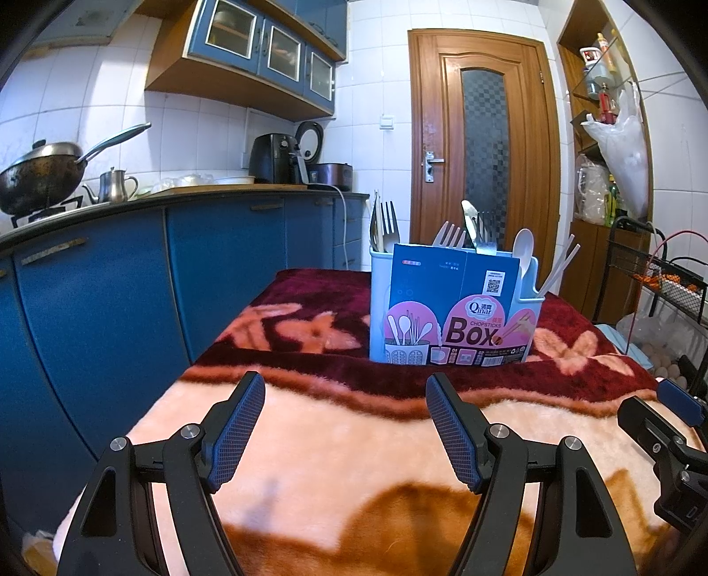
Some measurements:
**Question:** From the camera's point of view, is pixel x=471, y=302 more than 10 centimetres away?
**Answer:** yes

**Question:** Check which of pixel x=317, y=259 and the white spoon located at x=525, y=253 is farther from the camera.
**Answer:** pixel x=317, y=259

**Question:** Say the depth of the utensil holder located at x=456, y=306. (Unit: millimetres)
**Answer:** 234

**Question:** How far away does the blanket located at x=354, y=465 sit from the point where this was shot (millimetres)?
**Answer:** 154

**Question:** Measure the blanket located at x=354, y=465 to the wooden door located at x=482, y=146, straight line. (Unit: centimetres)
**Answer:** 157

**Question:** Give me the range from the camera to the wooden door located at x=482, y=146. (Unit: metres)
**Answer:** 1.17

